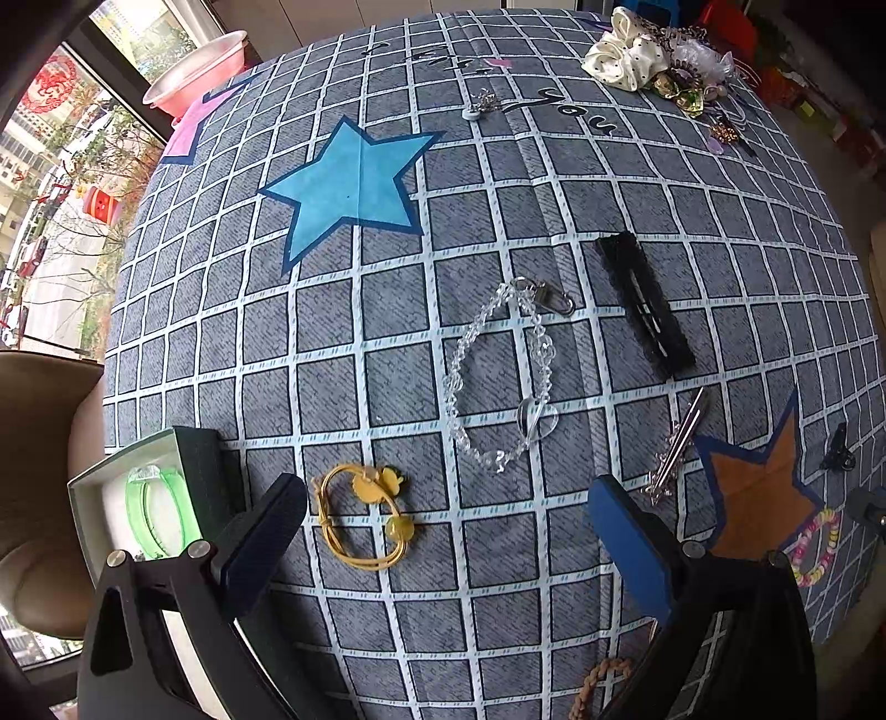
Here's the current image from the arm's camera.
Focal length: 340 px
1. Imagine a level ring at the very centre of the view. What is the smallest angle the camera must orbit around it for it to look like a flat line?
about 77 deg
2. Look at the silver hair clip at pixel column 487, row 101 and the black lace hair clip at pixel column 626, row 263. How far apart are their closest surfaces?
about 5 inches
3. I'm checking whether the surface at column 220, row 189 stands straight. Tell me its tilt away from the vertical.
about 90 deg
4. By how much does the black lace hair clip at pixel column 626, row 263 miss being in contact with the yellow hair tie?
about 5 inches
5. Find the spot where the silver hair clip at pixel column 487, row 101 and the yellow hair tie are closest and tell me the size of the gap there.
about 9 inches
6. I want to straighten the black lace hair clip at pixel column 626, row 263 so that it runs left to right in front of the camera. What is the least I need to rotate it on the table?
about 71 deg
